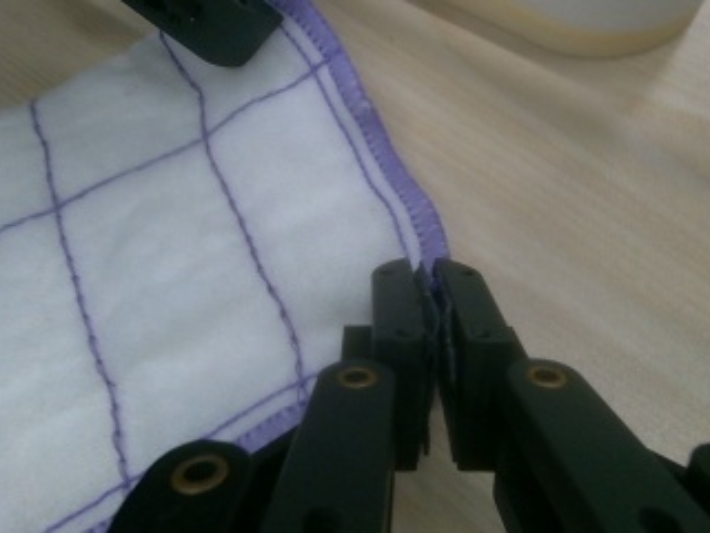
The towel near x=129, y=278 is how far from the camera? 5.2 inches.
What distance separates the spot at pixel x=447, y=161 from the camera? 5.3 inches.
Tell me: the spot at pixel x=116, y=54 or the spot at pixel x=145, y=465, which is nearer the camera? The spot at pixel x=145, y=465.
